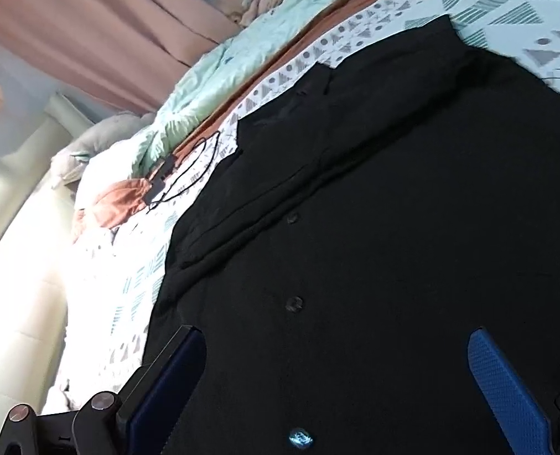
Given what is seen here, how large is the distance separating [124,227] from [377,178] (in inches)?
34.41

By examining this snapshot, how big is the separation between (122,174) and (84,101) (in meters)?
0.903

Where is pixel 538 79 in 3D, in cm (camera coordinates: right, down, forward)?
(20.4, -12.5, 19.8)

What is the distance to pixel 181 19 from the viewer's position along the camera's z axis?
122.6 centimetres

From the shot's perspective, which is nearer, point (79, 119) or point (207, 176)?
point (207, 176)

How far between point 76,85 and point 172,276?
165.3cm

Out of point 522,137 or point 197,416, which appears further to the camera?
point 197,416

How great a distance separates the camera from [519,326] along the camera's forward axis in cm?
12.8

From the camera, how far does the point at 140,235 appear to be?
799mm

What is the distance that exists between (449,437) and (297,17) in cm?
108.3

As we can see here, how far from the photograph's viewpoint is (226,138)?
28.14 inches

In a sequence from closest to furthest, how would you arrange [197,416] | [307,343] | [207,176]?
[307,343] < [197,416] < [207,176]

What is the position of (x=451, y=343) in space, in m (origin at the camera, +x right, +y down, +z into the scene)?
(0.086, 0.060, 0.151)

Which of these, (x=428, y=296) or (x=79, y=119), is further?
(x=79, y=119)

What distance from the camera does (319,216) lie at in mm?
312

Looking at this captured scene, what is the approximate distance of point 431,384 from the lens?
0.478 feet

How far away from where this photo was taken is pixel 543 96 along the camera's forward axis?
182mm

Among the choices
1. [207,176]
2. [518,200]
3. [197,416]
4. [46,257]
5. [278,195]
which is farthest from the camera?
[46,257]

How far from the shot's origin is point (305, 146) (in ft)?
1.297

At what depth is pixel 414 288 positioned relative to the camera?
18.9 cm

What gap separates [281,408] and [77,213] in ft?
3.987

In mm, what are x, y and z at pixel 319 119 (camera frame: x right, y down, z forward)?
(47, -136, 415)

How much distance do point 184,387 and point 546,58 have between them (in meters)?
0.359
